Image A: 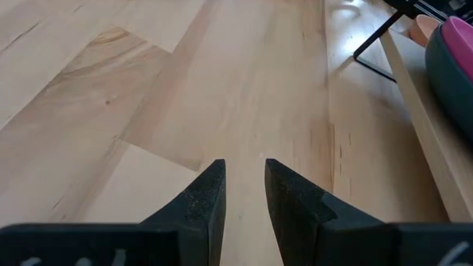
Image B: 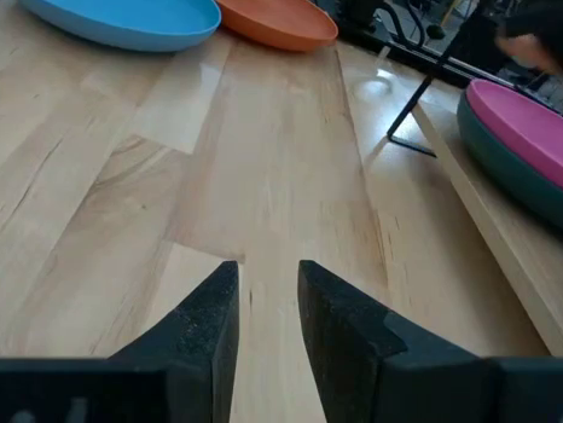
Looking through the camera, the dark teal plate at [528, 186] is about 24.3 cm away.
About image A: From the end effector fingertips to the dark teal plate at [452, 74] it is 17.2 cm.
